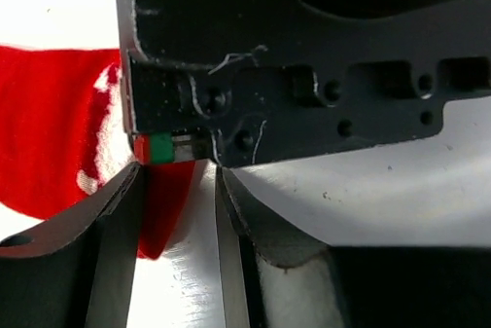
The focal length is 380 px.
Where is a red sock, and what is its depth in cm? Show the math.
Position in the image: (14, 127)
Endpoints: (2, 201), (10, 48)
Apparent span = sqrt((10 - 2)^2 + (201 - 48)^2) = 153 px
True span ≈ 8.0 cm
Depth = focal length * true span / apparent span = 380 * 8.0 / 153 = 19.9 cm
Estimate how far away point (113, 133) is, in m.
0.168
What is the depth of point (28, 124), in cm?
18.6
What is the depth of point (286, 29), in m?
0.055
